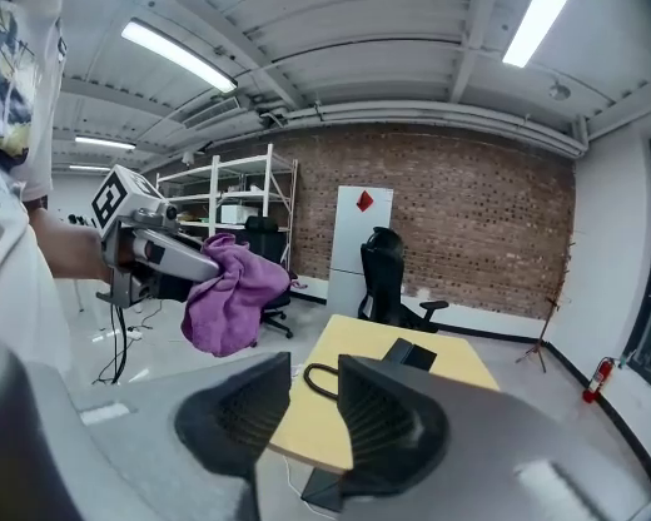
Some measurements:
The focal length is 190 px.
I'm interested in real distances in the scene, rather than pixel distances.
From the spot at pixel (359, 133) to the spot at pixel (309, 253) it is 1.73 m.
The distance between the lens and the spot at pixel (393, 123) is 2.02 m.
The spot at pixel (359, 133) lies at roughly 2.17 m from the camera.
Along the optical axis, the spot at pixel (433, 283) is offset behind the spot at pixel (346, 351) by 1.59 m.
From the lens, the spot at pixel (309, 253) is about 2.63 m away.
